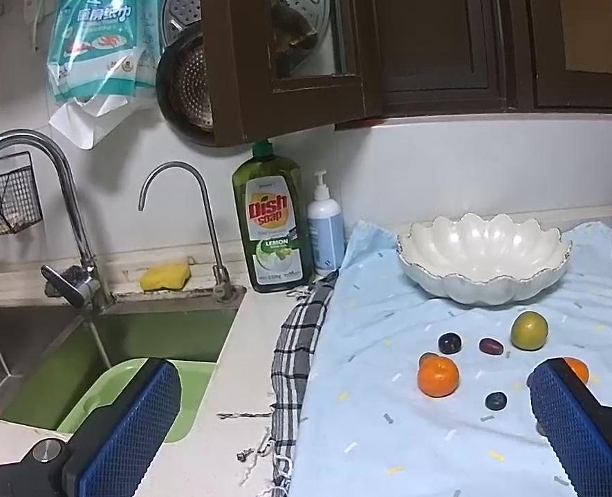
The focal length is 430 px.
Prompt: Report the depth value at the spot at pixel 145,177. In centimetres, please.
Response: 78.9 centimetres

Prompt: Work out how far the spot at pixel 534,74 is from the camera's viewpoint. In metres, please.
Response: 0.720 metres

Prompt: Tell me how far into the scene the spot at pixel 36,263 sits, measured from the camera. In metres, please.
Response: 0.880 metres

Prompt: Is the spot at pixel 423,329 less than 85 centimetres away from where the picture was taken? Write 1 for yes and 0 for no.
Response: 1

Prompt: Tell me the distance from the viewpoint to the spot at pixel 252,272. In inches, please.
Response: 28.2 inches

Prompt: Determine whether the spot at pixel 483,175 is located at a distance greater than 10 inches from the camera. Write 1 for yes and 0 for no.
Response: 1

